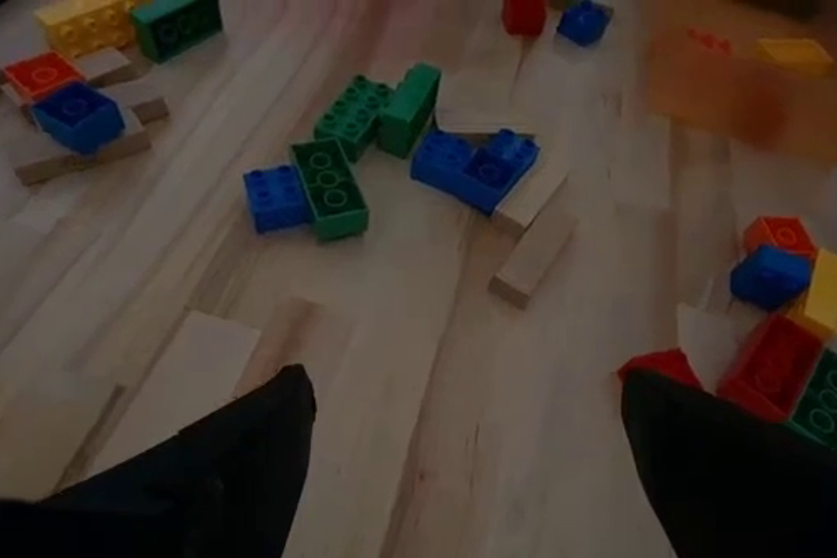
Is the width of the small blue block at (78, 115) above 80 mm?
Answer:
No
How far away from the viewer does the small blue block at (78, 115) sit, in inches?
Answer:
Roughly 12.0 in
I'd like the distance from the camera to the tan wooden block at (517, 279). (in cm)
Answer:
Roughly 31.6 cm
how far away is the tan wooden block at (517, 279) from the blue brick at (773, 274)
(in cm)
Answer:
Roughly 16.1 cm
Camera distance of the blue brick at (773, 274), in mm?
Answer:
Roughly 329 mm
